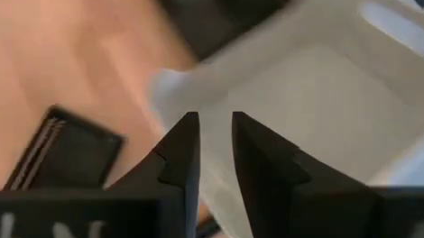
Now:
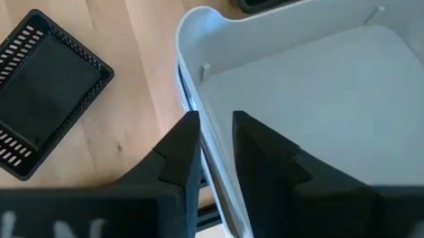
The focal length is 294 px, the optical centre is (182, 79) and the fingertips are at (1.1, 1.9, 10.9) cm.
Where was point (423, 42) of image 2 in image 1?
[347, 48]
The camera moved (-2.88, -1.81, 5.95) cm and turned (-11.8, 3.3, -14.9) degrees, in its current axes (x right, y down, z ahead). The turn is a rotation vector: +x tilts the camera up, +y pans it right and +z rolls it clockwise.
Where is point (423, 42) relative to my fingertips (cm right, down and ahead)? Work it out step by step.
Same point in image 1: (347, 48)
Lens distortion: small
Without the rotation = (347, 48) rotated by (11.8, -3.3, 14.9) degrees = (340, 29)
Shift in x = 340 - 423 = -83 px
Pixels from centre = 340 - 182 = 158 px
Depth = (focal length · move right - pixels from centre · move ahead) / shift = (294 · (-2.88) - 158 · 5.95) / (-83) = (-846.72 - 940.1) / (-83) = -1786.82 / (-83) = 21.5 cm
Right of the camera ≈ 17.9 cm
Down from the camera ≈ -2.7 cm
Offset = (right, down, depth) - fingertips = (17.9, -2.7, 21.5) - (1.1, 1.9, 10.9) = (16.8, -4.6, 10.6) cm
Would closing now pinch that exact spot? no
